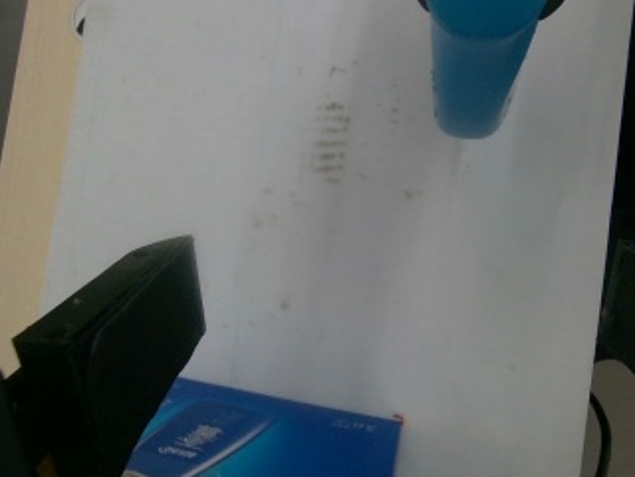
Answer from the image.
Question: Which lies at a shorter distance from the camera: the spot at pixel 485,94 or the spot at pixel 78,263?
Answer: spot at pixel 485,94

Question: Tell me the distance from the camera to the spot at pixel 592,114. (in cm) Leave out the unit.
Answer: 33.2

Question: Between the spot at pixel 34,175 and the spot at pixel 320,78, which is further from where the shot was taken?
Answer: spot at pixel 34,175

Question: Is the spot at pixel 30,189 or is the spot at pixel 469,161 the farther one from the camera?
Answer: spot at pixel 30,189

